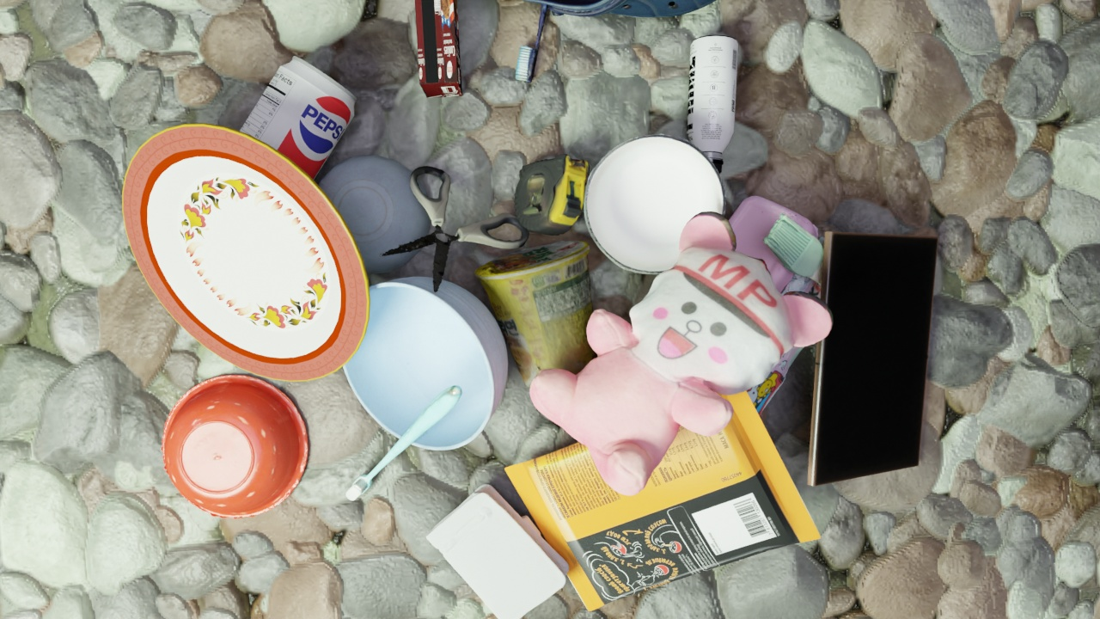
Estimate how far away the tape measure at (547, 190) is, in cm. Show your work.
Edges: (556, 155), (556, 235)
True span ≈ 6.8 cm
Span in pixels = 235 - 155 = 80 px
Focal length ≈ 790 px
Distance = focal length × true span / span in pixels = 790 × 6.8 / 80 = 67.2 cm
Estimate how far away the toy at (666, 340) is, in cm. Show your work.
Edges: (612, 490), (813, 295)
True span ≈ 21.5 cm
Span in pixels = √((813 - 612)² + (490 - 295)²) = 280 px
Distance = focal length × true span / span in pixels = 790 × 21.5 / 280 = 60.7 cm
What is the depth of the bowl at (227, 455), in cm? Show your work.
Edges: (162, 446), (309, 446)
True span ≈ 12.8 cm
Span in pixels = 309 - 162 = 147 px
Distance = focal length × true span / span in pixels = 790 × 12.8 / 147 = 68.8 cm
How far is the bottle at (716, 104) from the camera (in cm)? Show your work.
Edges: (726, 35), (719, 173)
True span ≈ 12.1 cm
Span in pixels = √((726 - 719)² + (173 - 35)²) = 138 px
Distance = focal length × true span / span in pixels = 790 × 12.1 / 138 = 69.3 cm
